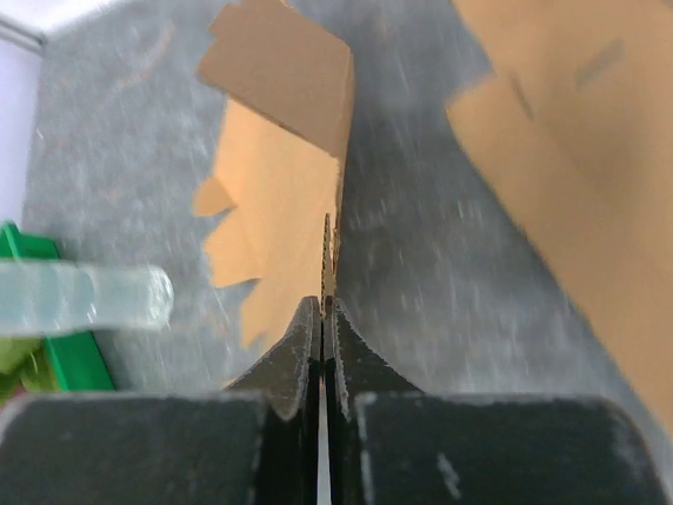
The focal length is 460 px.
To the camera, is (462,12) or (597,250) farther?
(462,12)

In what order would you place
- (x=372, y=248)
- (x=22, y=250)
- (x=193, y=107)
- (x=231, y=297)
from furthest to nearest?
(x=22, y=250), (x=193, y=107), (x=231, y=297), (x=372, y=248)

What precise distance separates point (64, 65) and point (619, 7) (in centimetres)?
72.3

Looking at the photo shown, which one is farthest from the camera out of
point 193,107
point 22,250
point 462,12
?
point 22,250

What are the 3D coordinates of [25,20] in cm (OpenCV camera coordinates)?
(-50.2, -37.4, 72.4)

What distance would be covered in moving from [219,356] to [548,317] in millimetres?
293

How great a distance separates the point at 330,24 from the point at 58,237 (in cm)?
48.5

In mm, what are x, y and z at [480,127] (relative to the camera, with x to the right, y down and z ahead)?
(96, -83, 308)

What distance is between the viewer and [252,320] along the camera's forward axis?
418 millimetres

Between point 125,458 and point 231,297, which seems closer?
point 125,458

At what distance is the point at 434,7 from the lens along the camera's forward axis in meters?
0.35

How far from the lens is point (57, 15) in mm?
697

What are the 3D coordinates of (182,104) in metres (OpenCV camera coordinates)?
(-0.172, -0.166, 0.509)

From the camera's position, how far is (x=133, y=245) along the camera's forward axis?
53.3cm

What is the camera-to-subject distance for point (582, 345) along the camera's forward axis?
0.897ft

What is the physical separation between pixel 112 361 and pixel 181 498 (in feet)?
1.89

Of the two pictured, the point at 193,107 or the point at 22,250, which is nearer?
the point at 193,107

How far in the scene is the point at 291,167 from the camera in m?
0.35

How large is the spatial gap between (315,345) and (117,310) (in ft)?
1.25

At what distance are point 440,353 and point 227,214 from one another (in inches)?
9.67

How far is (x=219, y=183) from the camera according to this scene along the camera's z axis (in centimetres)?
46.0

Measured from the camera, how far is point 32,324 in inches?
14.59

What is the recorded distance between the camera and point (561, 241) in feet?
0.91
